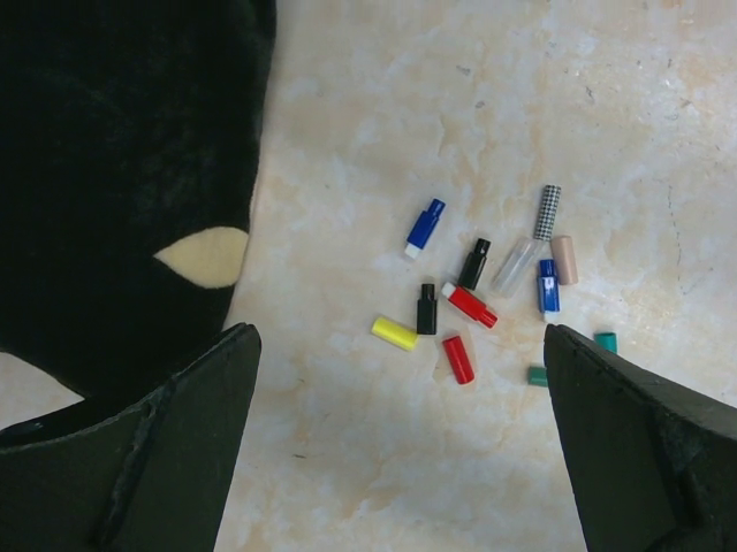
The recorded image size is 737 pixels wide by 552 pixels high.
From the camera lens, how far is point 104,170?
25.5 cm

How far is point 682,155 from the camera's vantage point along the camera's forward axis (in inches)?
11.54

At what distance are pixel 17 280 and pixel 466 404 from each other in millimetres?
263

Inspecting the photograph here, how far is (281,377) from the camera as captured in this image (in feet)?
1.182

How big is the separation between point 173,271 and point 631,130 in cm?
29.3

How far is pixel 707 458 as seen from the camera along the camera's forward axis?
0.221 ft

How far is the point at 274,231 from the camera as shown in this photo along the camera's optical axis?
1.168ft

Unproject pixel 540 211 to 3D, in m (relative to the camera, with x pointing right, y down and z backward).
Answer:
(0.111, -0.042, -0.314)

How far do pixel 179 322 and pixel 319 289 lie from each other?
3.64 inches

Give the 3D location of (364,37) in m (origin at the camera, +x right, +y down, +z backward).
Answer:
(-0.002, -0.161, -0.335)

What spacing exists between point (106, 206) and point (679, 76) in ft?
1.106

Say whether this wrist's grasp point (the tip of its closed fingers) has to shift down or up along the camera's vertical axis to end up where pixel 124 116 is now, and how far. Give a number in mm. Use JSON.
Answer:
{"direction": "up", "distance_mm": 99}

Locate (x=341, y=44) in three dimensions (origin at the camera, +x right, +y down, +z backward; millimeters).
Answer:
(-18, -158, -338)

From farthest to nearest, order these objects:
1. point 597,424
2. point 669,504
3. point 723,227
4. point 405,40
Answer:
point 405,40 > point 723,227 > point 597,424 > point 669,504

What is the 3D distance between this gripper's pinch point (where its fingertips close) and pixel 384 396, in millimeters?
205

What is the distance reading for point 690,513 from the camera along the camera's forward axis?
0.072m

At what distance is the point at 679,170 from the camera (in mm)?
294

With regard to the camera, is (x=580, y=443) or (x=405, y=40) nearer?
(x=580, y=443)

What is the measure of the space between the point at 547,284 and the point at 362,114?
0.547 feet

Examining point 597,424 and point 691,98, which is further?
point 691,98

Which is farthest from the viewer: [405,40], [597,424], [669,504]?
[405,40]

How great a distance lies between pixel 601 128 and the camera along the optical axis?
11.93 inches

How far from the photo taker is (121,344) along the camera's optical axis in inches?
11.53

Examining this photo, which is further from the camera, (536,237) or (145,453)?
(536,237)

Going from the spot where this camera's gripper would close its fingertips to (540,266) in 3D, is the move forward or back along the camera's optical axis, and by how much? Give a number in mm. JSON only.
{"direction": "forward", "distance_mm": 163}

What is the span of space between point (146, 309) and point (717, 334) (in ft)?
1.133

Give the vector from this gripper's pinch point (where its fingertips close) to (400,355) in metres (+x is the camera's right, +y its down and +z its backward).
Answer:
(0.013, 0.035, -0.191)
